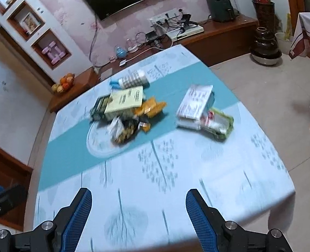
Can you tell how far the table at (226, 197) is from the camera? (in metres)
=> 0.254
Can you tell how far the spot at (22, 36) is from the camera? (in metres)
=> 1.194
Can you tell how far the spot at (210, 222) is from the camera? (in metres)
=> 0.074
